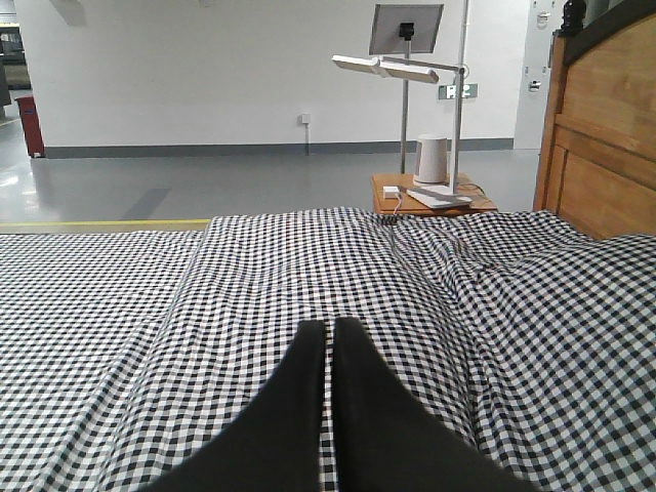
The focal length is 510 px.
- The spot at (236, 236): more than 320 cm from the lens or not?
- no
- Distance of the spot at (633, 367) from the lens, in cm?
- around 66.0 cm
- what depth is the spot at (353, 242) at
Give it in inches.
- around 46.7 in
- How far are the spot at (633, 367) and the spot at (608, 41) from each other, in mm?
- around 743 mm
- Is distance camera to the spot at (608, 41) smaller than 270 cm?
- yes
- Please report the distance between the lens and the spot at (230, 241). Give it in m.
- around 1.294 m
